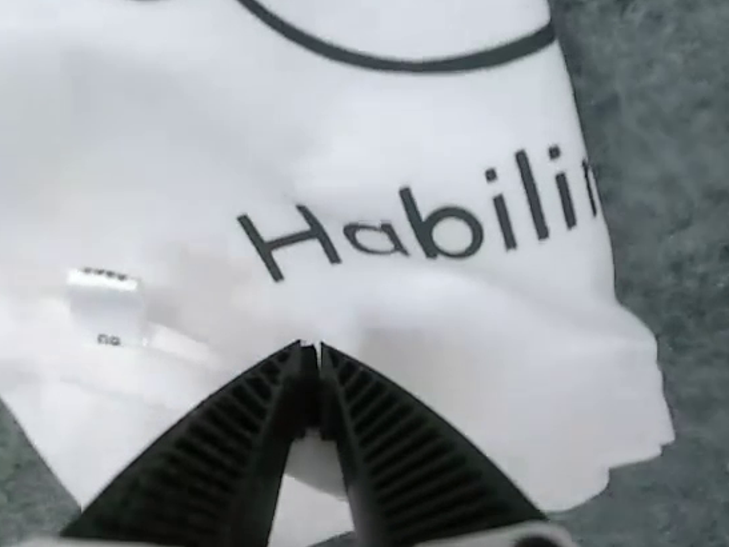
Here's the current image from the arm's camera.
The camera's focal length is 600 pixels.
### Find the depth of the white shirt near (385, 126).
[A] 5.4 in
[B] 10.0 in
A

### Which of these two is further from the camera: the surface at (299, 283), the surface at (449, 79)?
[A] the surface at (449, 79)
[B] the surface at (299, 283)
B

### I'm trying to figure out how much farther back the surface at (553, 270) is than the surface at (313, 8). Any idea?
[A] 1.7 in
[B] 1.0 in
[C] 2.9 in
B

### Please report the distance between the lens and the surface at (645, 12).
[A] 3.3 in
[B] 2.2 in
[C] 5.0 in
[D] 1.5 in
C

